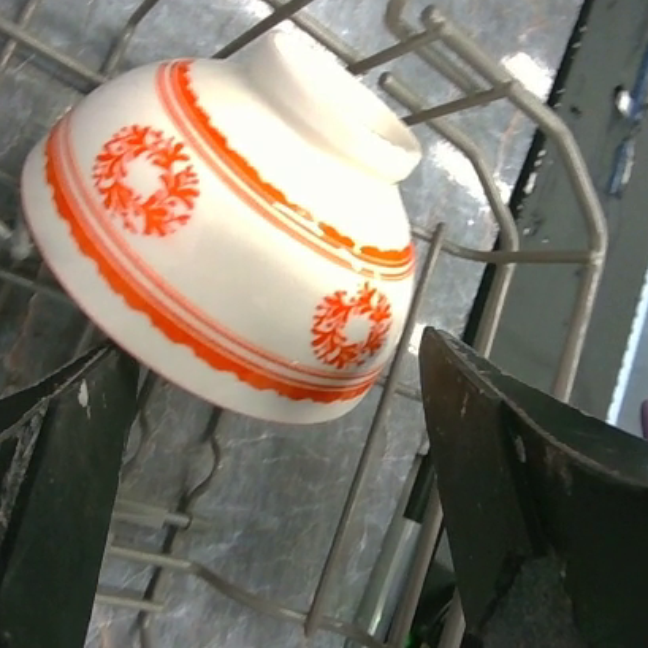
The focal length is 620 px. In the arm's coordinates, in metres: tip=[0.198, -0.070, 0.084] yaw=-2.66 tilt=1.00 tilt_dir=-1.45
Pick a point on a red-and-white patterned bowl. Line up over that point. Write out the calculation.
Red-and-white patterned bowl: at (214, 205)
Going straight down, the gripper lands at: (277, 347)
Error right in the image: about -0.022 m
Error up in the image: about 0.031 m
Image right, in the arm's axes = (cos(yaw), sin(yaw)) = (cos(-2.66), sin(-2.66)) = (-0.886, -0.463)
Image up, in the arm's axes = (-sin(yaw), cos(yaw)) = (0.463, -0.886)
Move = error right * image right + error up * image up = -0.022 * (-0.886, -0.463) + 0.031 * (0.463, -0.886) = (0.034, -0.017) m
New position = tip + move = (0.198, -0.070) + (0.034, -0.017) = (0.232, -0.087) m
Distance to move = sqrt(0.034^2 + (-0.017)^2) = 0.038 m
Lined up before the move (within 0.02 m)? 0.038 >= 0.02, so no
